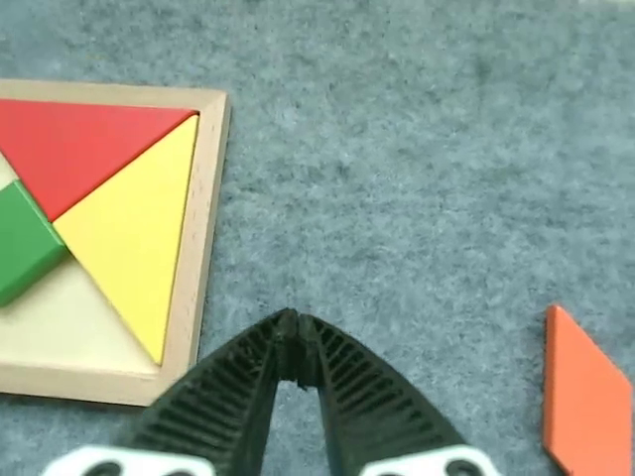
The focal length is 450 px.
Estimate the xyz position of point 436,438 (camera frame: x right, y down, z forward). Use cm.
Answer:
(1.9, 3.6, 8.1)

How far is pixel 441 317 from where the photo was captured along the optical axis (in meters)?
0.165

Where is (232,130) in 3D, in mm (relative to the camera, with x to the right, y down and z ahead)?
(-40, -44, 183)

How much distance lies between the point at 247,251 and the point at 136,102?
0.074 meters

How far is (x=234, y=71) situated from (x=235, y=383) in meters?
0.138

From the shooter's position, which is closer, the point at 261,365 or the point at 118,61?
the point at 261,365

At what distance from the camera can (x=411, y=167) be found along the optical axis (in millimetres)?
176

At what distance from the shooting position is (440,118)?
0.179 meters

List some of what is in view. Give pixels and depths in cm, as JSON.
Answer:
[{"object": "orange parallelogram", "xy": [583, 397], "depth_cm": 14.9}]

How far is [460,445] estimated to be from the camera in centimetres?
7.8

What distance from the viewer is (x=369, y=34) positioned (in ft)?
0.614

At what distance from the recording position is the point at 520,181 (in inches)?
6.79

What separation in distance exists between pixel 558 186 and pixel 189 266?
0.466ft

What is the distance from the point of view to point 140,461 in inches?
2.82

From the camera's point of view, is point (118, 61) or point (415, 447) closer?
point (415, 447)

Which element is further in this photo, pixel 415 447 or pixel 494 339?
pixel 494 339

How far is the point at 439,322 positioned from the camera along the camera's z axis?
0.164m

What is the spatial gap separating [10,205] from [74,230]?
0.028 metres
